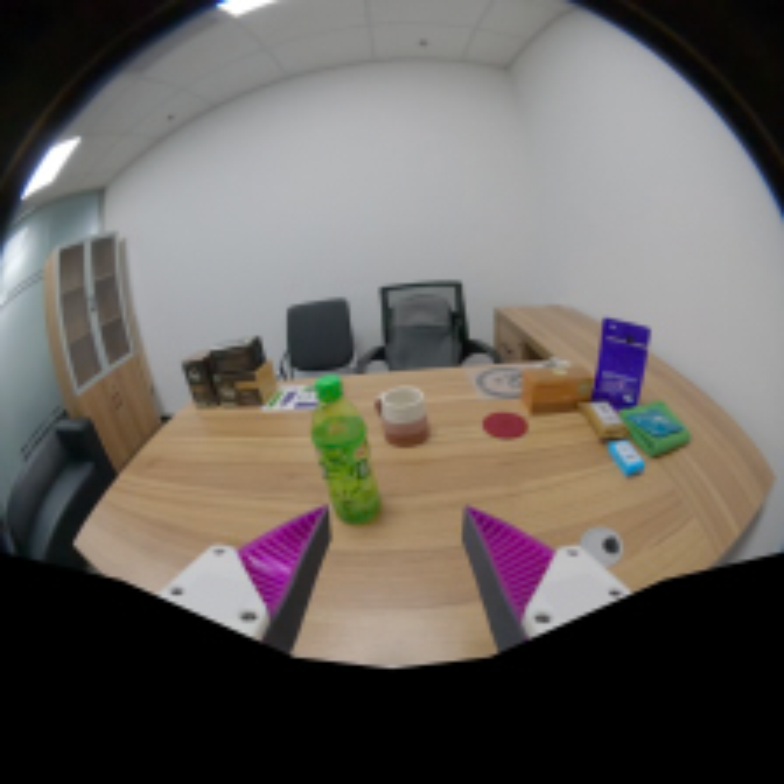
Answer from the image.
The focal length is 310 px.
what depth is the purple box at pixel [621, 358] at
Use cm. 50.5
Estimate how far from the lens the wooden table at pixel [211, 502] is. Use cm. 42.6
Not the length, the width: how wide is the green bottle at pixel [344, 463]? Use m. 0.056
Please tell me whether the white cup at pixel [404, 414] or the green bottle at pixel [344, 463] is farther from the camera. white cup
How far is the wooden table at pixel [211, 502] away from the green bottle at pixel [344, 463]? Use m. 0.289
